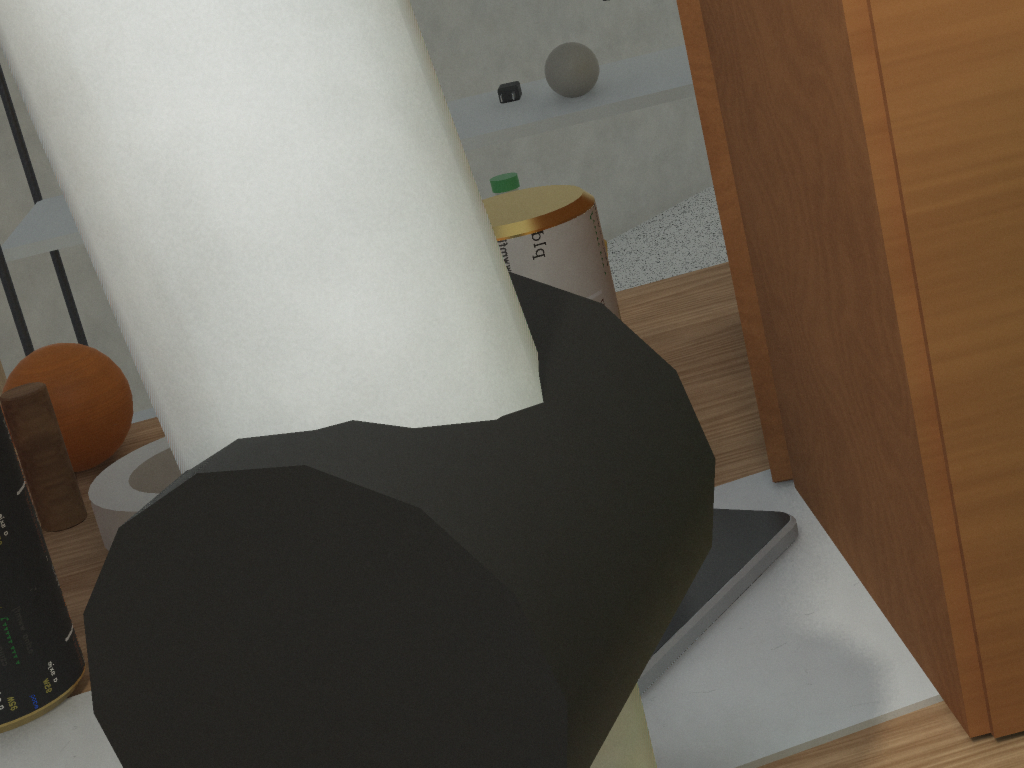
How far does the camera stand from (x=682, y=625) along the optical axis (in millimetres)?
641

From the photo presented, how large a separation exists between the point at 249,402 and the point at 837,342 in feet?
0.881

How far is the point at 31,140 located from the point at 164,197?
10.593ft

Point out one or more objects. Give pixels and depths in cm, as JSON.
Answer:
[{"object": "cylinder", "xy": [43, 456], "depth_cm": 89.7}]

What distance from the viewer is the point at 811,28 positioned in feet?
1.726

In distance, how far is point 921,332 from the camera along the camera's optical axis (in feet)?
1.682

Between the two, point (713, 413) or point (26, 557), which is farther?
point (713, 413)

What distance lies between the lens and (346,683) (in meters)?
0.374

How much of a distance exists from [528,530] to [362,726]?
0.051 meters

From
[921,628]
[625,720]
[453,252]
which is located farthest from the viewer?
[921,628]

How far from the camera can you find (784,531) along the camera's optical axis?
2.283ft

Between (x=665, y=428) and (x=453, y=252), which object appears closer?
(x=453, y=252)

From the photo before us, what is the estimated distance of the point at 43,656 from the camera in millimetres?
704

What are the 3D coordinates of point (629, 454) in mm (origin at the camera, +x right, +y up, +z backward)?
(25, -15, -415)

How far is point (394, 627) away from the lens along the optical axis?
14.36 inches

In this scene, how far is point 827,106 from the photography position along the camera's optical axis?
53.0 cm

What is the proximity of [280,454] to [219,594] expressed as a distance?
0.032 m

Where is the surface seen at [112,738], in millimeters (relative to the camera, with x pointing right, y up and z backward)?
(-83, -74, -400)
